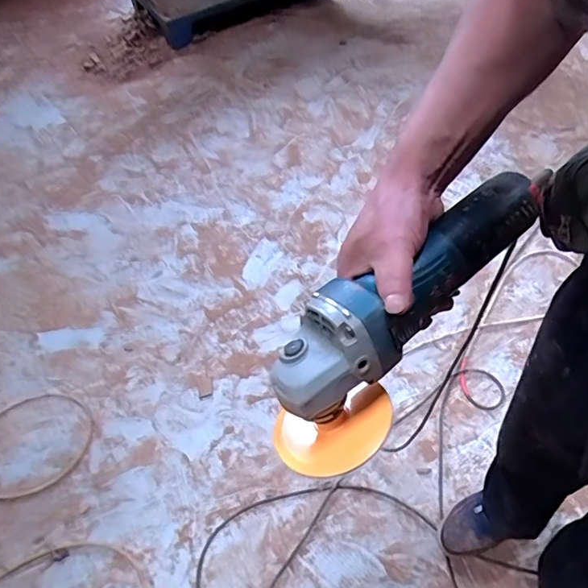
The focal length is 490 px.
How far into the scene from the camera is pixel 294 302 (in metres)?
1.412

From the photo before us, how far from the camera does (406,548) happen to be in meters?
1.027

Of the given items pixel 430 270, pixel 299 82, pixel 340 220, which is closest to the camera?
pixel 430 270

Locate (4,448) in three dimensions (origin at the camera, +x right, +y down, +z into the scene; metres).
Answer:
(-0.698, 0.374, 1.253)

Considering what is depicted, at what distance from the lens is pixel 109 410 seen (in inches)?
50.64

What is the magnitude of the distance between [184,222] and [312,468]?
4.535 ft

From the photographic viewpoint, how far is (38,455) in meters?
1.241

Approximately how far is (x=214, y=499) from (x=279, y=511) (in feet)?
0.503

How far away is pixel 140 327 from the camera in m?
1.419

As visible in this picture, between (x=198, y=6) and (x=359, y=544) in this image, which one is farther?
(x=198, y=6)

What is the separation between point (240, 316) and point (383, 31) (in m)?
1.641

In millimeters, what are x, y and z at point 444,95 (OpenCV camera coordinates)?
(116, -153, 373)

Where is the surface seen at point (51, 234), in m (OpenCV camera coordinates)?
(-0.774, -0.191, 1.648)

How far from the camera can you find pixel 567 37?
0.369 meters

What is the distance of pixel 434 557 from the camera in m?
1.002

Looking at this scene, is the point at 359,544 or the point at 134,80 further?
the point at 134,80

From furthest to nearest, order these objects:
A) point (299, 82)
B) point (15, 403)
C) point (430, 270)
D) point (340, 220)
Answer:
point (299, 82), point (340, 220), point (15, 403), point (430, 270)

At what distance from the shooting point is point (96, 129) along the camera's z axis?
1928mm

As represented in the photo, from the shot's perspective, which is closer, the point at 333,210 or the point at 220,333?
the point at 220,333

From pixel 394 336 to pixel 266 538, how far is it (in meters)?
0.880

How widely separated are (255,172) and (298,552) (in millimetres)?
1203

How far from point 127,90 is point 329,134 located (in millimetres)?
853

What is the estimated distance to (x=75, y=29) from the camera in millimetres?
2298
